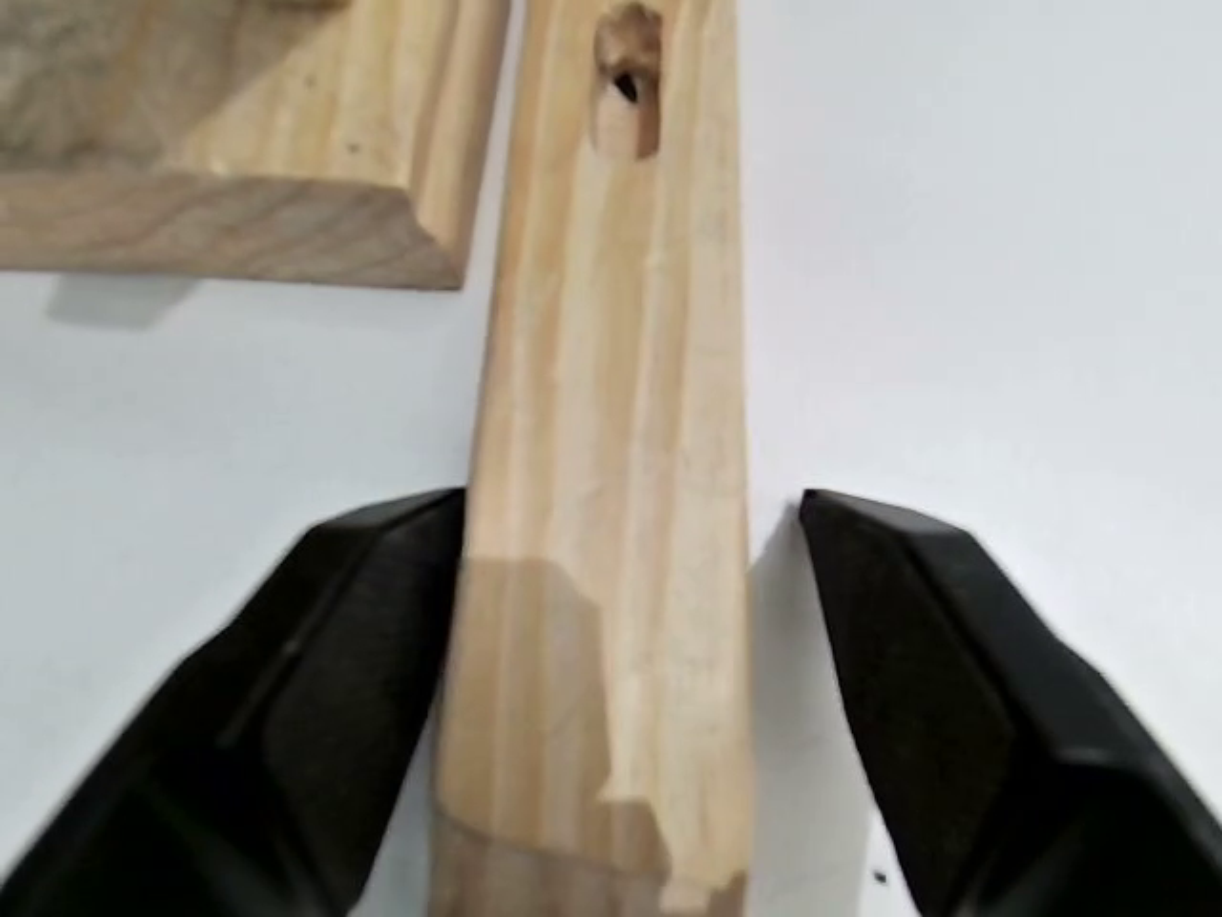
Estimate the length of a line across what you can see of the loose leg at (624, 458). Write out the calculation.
Real size ≈ 3.7 cm
Edge pixels: (472, 458), (745, 458)
Size in pixels = 745 - 472 = 273 px
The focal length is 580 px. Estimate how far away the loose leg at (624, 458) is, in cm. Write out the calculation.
Distance = focal length * real size / size in pixels = 580 * 3.7 / 273 = 7.9 cm
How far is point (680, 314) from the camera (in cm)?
8.4
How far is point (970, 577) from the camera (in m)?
0.06
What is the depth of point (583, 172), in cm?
8.9
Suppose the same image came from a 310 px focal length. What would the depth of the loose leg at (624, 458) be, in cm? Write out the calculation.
Distance = focal length * real size / size in pixels = 310 * 3.7 / 273 = 4.2 cm
